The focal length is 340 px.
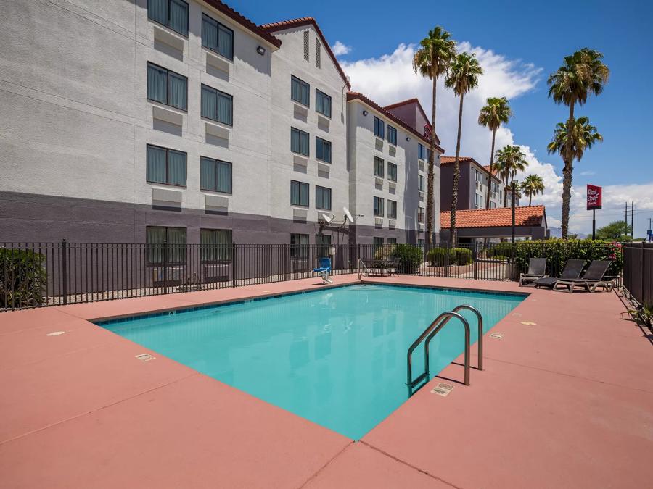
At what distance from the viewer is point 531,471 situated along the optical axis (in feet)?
8.74

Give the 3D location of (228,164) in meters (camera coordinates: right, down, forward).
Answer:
(-4.98, -4.11, 17.27)

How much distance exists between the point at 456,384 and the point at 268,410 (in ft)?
7.91

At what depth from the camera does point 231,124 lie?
1722cm

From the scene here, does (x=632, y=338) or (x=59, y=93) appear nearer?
(x=632, y=338)

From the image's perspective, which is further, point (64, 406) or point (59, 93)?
point (59, 93)

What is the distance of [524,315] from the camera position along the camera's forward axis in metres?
8.67

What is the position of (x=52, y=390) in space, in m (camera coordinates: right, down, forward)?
(-3.42, 1.83, 4.23)

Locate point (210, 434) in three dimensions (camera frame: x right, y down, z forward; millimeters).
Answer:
(-1110, 1812, 3227)

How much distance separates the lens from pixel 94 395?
4.11 m

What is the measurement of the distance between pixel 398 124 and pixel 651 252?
24.7 meters

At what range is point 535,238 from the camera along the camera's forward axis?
30.9m

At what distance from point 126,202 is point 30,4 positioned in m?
6.88

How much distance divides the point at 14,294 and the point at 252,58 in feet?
49.7

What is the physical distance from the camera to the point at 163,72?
1465 cm

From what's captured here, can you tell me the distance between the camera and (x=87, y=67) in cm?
1230

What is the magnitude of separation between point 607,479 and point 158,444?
3.69 metres

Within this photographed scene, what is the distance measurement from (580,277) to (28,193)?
66.6ft

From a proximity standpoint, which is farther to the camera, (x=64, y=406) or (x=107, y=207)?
(x=107, y=207)

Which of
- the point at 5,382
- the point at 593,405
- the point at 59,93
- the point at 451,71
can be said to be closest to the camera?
the point at 593,405

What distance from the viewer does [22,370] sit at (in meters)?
4.89

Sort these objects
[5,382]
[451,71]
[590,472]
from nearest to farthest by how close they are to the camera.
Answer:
[590,472] < [5,382] < [451,71]

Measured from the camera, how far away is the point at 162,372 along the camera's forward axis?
192 inches
